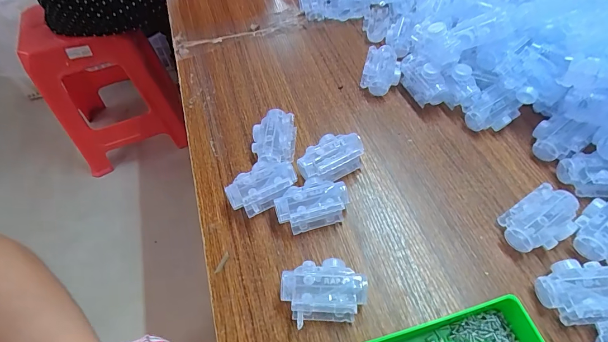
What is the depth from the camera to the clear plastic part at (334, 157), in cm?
35.6
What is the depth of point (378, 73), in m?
0.420
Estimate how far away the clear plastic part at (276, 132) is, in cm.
37.1
